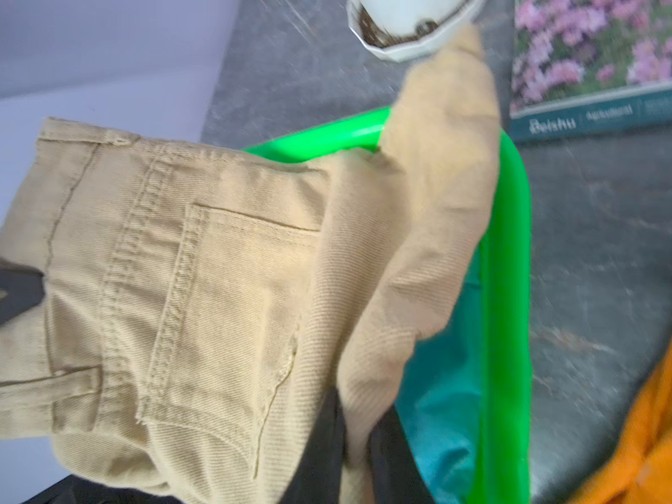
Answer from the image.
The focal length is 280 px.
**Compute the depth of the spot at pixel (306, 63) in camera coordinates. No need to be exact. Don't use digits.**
Thirty-eight centimetres.

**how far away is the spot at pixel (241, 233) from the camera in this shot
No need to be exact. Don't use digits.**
Seventeen centimetres.

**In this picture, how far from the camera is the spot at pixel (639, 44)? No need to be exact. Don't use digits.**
Eighteen centimetres.

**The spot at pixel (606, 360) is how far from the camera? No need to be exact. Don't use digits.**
Seventeen centimetres.

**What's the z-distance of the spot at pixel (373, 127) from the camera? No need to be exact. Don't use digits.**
Sixteen centimetres.

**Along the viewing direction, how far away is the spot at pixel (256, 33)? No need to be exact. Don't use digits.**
Forty-six centimetres.

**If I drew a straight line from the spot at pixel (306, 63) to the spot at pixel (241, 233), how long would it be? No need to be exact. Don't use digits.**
Thirty-one centimetres.

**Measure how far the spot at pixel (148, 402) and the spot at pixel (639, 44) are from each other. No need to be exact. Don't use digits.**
Thirty-seven centimetres.

